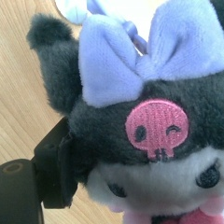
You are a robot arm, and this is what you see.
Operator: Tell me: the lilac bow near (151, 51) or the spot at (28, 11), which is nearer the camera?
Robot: the lilac bow near (151, 51)
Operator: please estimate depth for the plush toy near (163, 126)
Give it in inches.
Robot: 2.4 in
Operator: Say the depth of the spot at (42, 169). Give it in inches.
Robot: 2.9 in
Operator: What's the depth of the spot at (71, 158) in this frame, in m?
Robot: 0.080 m
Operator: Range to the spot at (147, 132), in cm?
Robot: 6.4 cm
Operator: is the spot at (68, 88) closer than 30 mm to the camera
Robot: no
